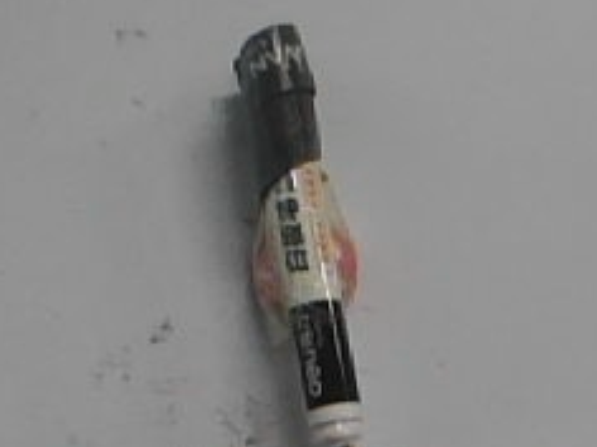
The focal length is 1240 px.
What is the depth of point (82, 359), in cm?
35.4
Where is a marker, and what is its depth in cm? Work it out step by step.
Location: (304, 261)
Edges: (284, 25), (319, 443)
Apparent size = sqrt((319 - 284)^2 + (443 - 25)^2) = 419 px
Actual size: about 11.8 cm
Distance from the camera = focal length * actual size / apparent size = 1240 * 11.8 / 419 = 34.9 cm
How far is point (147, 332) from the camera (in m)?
0.357
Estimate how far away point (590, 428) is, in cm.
35.1
